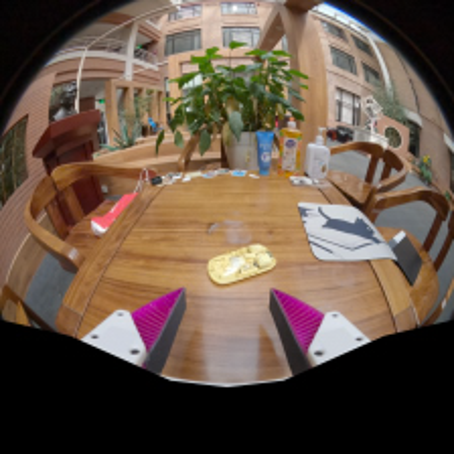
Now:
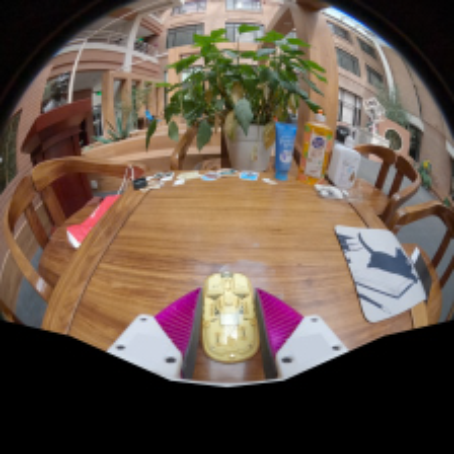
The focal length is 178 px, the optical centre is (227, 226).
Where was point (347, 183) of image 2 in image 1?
[319, 174]
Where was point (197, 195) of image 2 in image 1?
[200, 187]
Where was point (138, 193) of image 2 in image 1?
[155, 188]
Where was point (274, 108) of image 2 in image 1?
[264, 116]
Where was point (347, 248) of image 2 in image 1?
[305, 215]
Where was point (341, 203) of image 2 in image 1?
[310, 188]
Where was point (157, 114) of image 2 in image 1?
[159, 121]
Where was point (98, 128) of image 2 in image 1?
[102, 136]
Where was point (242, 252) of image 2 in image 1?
[227, 217]
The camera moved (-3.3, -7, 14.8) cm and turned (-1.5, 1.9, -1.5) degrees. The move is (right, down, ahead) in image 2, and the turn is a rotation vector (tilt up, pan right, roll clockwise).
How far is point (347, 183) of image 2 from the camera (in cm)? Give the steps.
In image 1: (319, 174)
Lens distortion: too large to triangulate
Depth by eye ≈ 43.7 cm
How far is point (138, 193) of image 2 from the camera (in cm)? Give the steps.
In image 1: (155, 188)
Lens distortion: too large to triangulate
Depth by eye ≈ 40.4 cm
